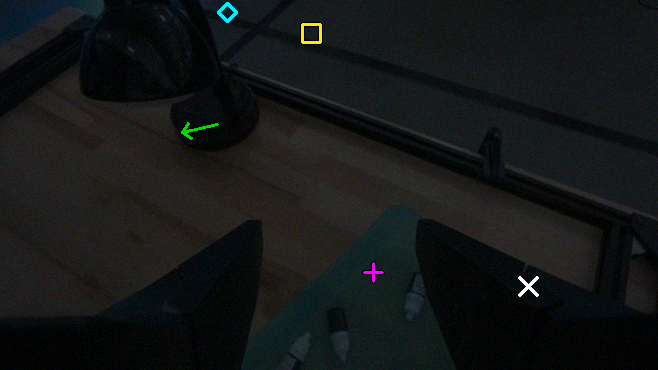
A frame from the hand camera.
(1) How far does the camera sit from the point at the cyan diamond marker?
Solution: The point at the cyan diamond marker has a depth from the camera of 7.7 feet.
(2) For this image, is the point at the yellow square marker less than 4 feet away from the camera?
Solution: no
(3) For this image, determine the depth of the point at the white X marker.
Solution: The point at the white X marker lies at roughly 0.2 feet from the camera.
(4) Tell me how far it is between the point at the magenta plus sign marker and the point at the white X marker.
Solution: Going straight from the point at the magenta plus sign marker to the point at the white X marker covers 1.2 feet.
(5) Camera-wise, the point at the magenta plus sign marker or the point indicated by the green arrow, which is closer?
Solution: From the camera's viewpoint, the closer of the point at the magenta plus sign marker and the point indicated by the green arrow is the point at the magenta plus sign marker.
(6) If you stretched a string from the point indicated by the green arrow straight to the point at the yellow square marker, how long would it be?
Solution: A straight line from the point indicated by the green arrow to the point at the yellow square marker would be 6.1 feet long.
